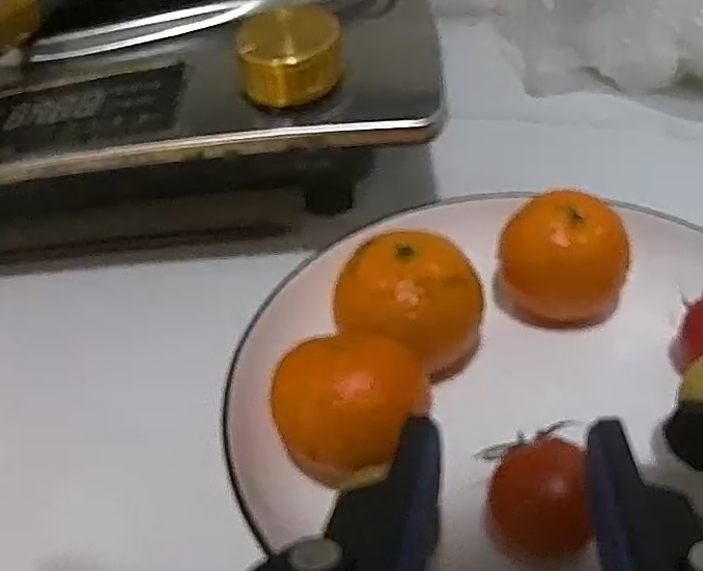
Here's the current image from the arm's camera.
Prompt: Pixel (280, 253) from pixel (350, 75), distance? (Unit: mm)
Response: 80

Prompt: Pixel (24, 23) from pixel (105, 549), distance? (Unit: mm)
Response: 238

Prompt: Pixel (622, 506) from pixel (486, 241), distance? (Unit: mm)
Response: 144

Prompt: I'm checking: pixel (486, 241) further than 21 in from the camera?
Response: No

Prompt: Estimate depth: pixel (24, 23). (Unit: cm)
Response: 26.1

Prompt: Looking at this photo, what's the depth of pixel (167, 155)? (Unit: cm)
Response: 22.3

